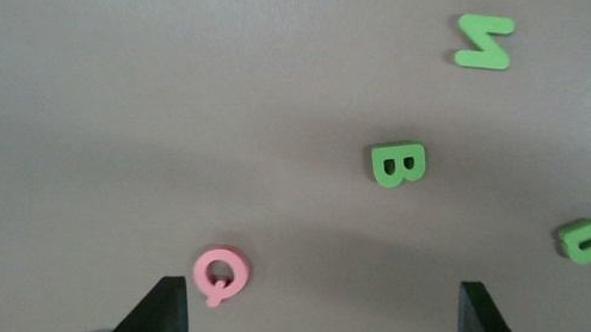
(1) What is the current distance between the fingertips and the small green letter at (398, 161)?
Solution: ~12.6 cm
